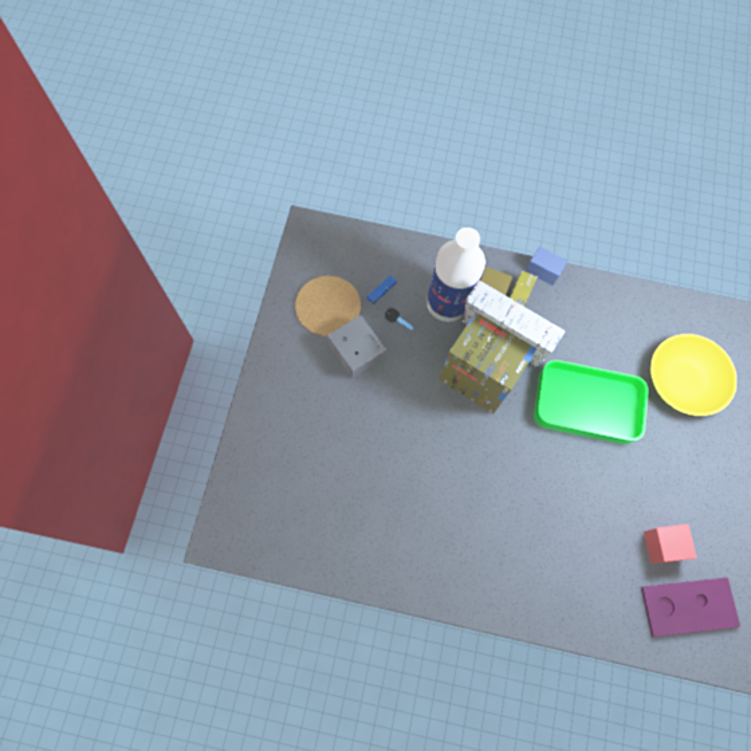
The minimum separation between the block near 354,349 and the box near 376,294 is 37 millimeters.
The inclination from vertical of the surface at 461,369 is 0 deg.
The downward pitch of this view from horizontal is 71 deg.
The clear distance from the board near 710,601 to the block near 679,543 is 28 millimeters.
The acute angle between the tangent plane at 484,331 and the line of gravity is 90 deg.
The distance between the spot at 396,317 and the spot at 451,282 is 140 millimeters.
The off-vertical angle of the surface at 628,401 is 90 deg.
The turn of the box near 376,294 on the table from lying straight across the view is 46 deg.
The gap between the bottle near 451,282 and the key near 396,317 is 37 millimeters.
